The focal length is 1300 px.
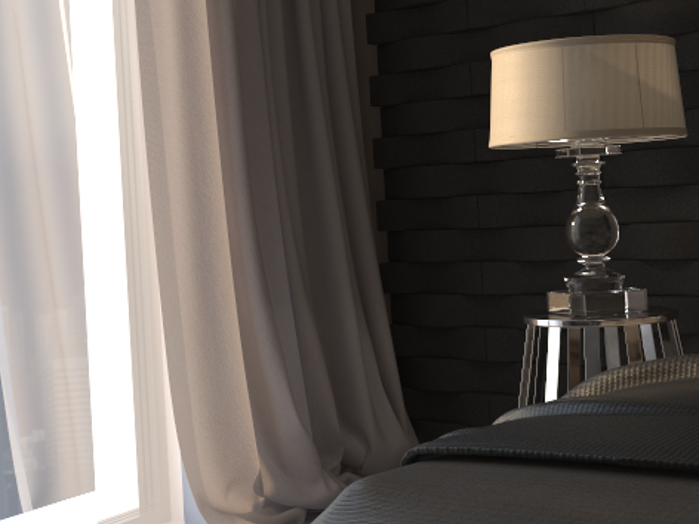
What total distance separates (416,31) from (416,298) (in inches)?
32.8

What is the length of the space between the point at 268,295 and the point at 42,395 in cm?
75

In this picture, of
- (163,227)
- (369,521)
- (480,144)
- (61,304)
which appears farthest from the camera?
(480,144)

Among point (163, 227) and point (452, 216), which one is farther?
point (452, 216)

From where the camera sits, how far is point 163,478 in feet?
11.6

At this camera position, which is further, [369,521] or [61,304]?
[61,304]

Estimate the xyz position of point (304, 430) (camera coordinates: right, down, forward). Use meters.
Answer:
(-0.13, 0.46, 3.64)

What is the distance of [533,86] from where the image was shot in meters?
2.92

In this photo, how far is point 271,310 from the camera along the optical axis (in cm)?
362

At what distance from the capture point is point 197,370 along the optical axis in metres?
3.57

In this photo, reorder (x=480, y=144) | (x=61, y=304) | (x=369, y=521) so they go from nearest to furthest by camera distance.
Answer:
(x=369, y=521)
(x=61, y=304)
(x=480, y=144)

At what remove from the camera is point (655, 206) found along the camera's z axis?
355cm

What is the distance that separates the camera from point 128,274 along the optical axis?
11.2 feet

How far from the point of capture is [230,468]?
3623mm

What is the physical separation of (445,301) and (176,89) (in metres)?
1.08

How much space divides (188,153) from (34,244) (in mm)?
613

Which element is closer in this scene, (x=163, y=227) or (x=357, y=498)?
(x=357, y=498)

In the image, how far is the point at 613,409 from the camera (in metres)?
1.68

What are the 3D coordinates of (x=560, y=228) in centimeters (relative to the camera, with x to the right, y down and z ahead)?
(60, -10, 372)

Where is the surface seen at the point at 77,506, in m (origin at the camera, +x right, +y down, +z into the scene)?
(-0.67, 0.60, 3.23)

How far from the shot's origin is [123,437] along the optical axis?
3389 mm

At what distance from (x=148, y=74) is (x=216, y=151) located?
285mm

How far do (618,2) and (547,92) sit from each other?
79cm
